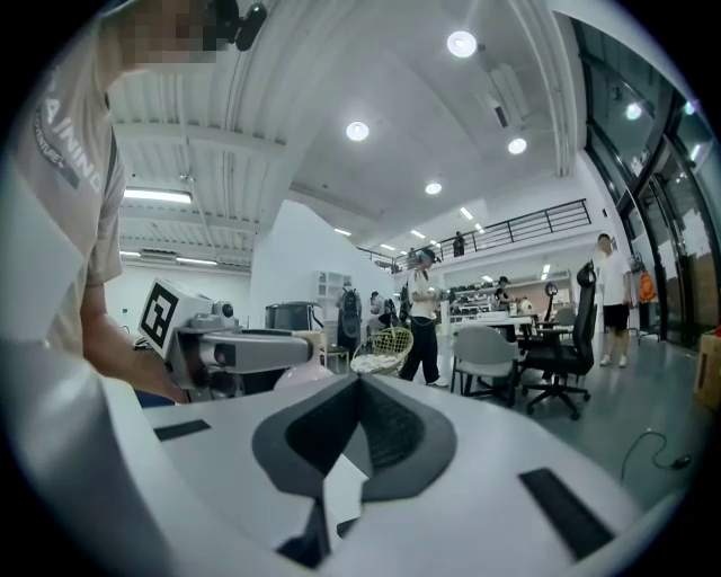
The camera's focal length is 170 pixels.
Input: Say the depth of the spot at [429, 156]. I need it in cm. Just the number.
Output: 431.3
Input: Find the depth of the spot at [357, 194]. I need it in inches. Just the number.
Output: 246.4
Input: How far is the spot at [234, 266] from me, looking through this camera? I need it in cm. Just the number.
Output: 479.9
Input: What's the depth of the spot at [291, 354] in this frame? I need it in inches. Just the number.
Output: 5.5
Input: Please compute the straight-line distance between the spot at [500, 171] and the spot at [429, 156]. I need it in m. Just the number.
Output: 2.599
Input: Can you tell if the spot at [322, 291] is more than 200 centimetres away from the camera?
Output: Yes
